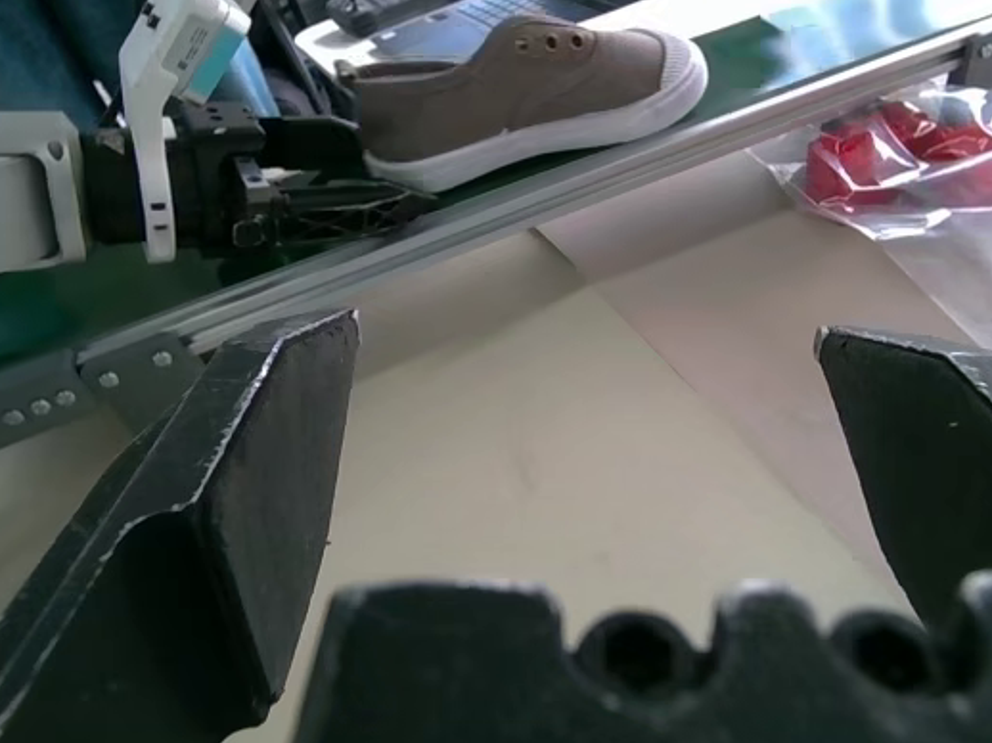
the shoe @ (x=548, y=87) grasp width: 6.0 cm
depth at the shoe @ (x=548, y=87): 33.4 cm
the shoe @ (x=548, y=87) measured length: 15.9 cm
